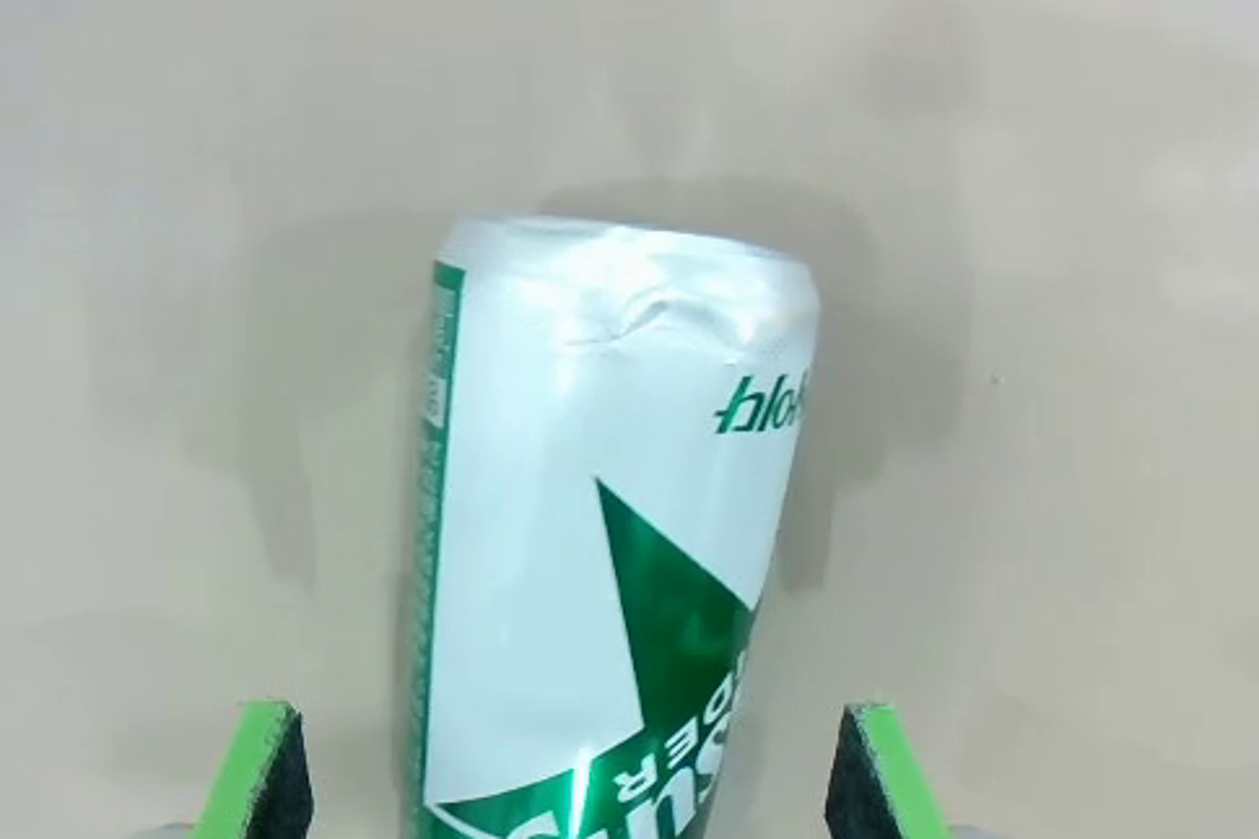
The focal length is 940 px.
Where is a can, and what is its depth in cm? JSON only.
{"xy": [616, 398], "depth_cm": 10.7}
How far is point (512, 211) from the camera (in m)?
0.148
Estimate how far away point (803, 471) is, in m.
0.164
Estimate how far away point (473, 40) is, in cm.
13.9
